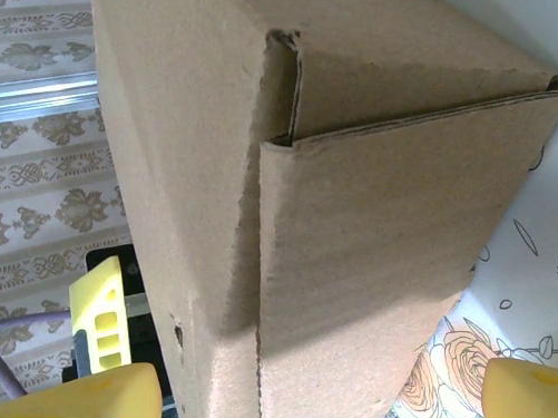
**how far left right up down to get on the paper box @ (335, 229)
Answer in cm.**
0.1 cm right, 4.5 cm up

